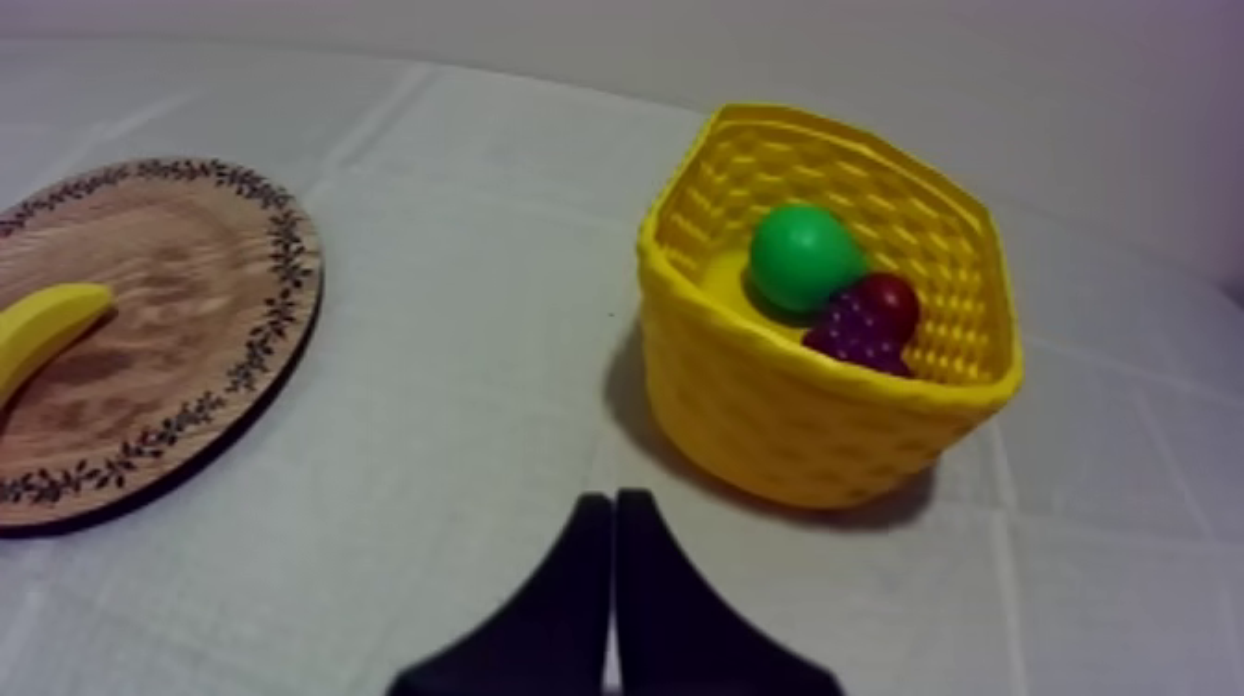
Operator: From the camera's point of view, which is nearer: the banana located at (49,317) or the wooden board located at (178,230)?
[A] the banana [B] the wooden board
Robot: [A]
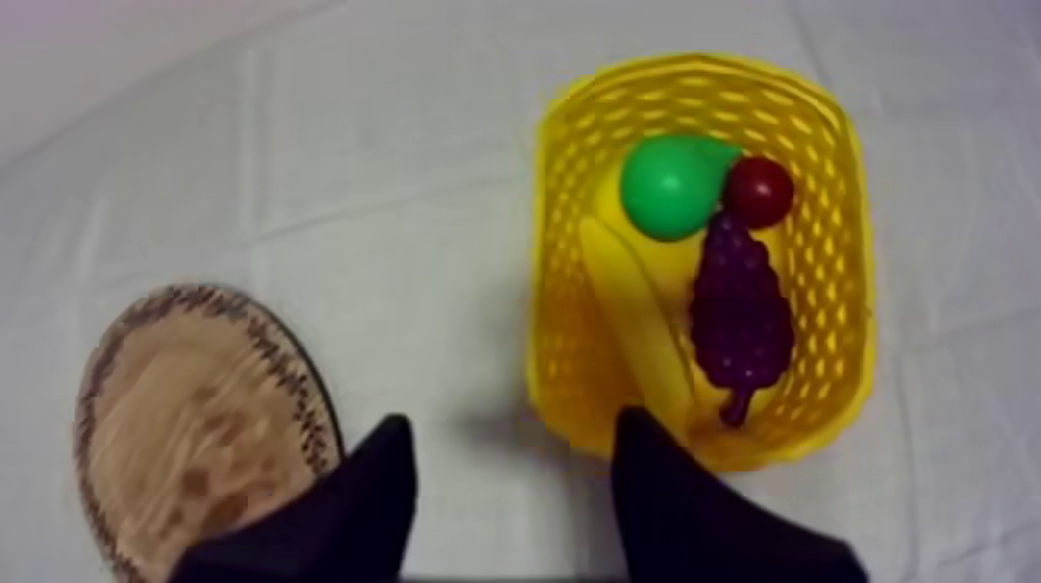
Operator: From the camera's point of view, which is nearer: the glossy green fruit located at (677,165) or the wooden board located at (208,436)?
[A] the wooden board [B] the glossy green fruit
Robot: [B]
